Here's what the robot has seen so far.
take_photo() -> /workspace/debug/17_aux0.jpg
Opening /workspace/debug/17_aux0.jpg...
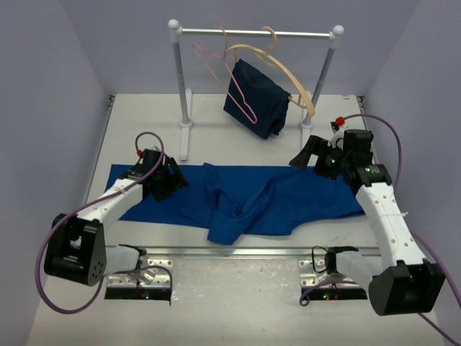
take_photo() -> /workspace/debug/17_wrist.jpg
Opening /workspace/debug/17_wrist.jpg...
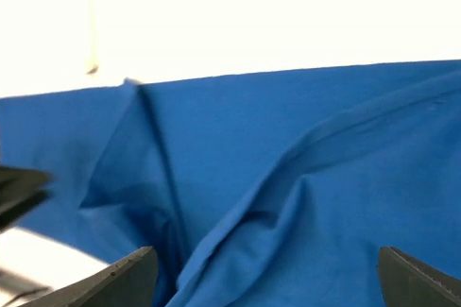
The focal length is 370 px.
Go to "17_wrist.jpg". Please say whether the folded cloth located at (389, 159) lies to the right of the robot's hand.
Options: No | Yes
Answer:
Yes
